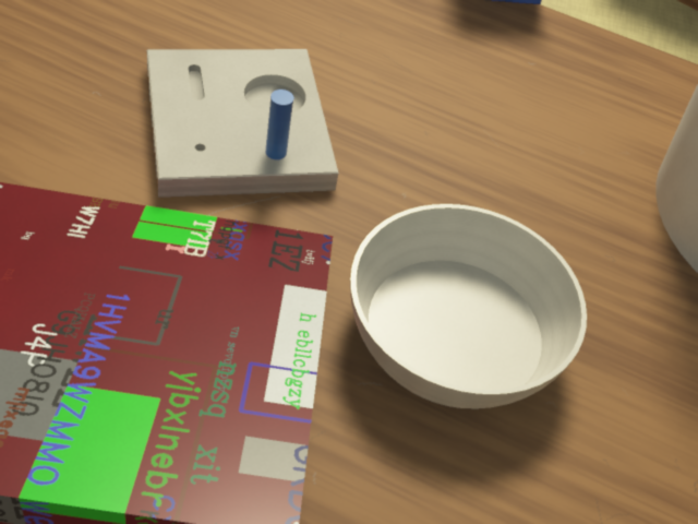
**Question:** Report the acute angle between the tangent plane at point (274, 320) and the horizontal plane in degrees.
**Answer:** 14°.

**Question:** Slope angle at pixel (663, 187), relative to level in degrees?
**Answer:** 86°.

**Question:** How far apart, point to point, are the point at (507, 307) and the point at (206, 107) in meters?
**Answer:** 0.138 m.

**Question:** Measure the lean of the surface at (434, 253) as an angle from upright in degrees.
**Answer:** 31°.

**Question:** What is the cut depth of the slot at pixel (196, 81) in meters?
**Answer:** 0.003 m.

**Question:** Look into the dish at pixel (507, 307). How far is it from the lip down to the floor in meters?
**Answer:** 0.020 m.

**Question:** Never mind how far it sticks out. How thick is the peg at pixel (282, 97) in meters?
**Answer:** 0.008 m.

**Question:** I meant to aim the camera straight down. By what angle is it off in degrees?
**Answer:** 41°.

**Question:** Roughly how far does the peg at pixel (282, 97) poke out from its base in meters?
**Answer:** 0.027 m.

